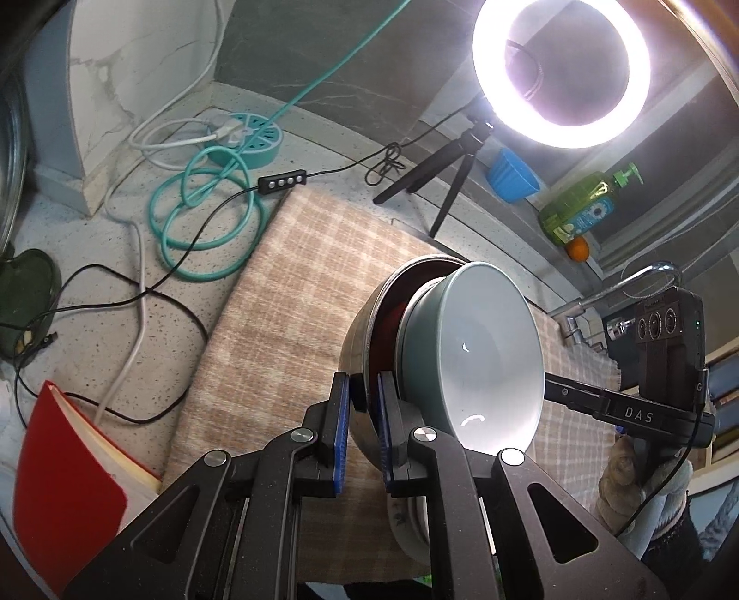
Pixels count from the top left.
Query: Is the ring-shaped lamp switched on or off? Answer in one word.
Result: On
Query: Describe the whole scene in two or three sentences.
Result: A gripper's dark jaws reach over a counter covered partly by a beige checked cloth, with a pale bowl and a metal bowl in front of them. Cables and a teal power strip lie to the left, along with something red near the bottom corner. A lit ring light on a tripod, a green pump bottle and a faucet are toward the back and right, where a gloved hand holds another device.
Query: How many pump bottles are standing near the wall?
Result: Just one
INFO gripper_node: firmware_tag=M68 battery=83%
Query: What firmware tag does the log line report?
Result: The log line reports the firmware tag M68.
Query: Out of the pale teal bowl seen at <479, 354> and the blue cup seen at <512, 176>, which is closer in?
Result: the pale teal bowl
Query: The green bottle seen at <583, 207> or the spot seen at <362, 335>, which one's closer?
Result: the spot seen at <362, 335>
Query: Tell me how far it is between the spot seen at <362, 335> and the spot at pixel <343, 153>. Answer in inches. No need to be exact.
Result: 16 in
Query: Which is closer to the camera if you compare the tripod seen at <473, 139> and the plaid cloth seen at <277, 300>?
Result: the plaid cloth
